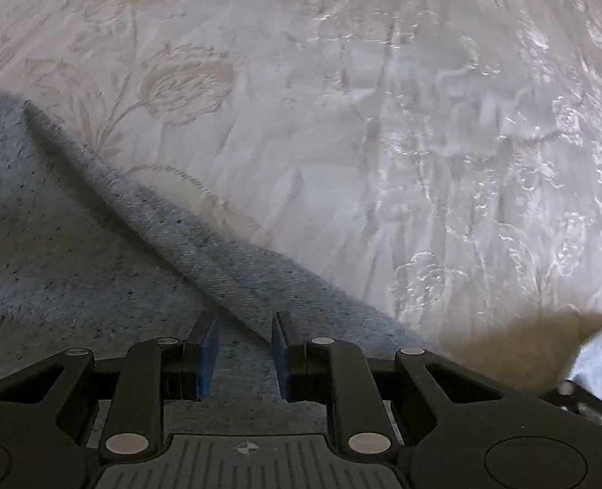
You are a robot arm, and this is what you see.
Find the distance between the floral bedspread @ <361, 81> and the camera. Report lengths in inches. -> ~9.9 inches.
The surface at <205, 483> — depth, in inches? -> ~2.0 inches.
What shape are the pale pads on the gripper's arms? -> Oval
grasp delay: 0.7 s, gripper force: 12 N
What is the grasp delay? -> 0.7 s
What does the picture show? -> A robot gripper is held over a grey cloth lying on a shiny, pale fabric with a floral pattern.
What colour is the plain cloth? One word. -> Grey
